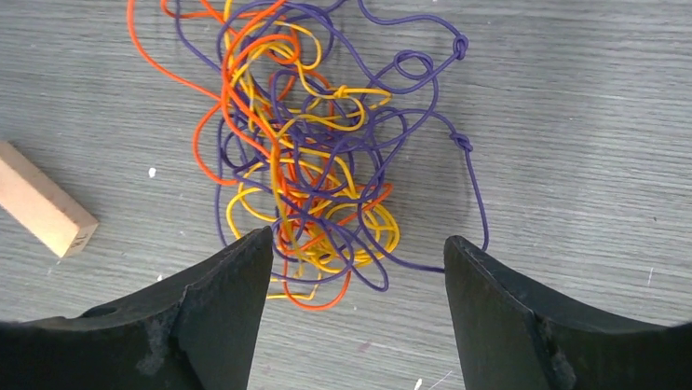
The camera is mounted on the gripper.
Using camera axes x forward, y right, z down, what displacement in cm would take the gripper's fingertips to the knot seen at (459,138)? [3.9, 4.8, -4.3]
